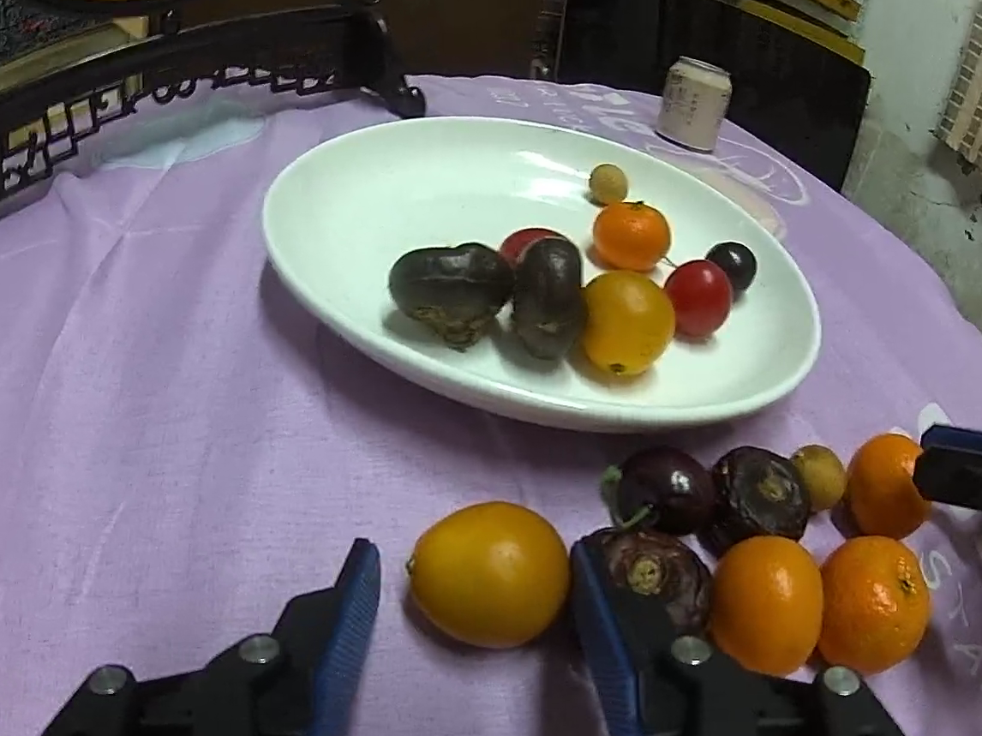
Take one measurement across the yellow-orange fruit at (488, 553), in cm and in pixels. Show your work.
Physical span ≈ 3.5 cm
Opposite edges: (488, 502), (488, 649)
Span in pixels = 649 − 502 = 147 px
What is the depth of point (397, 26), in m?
0.85
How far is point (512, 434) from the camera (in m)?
0.17
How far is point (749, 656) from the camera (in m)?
0.11
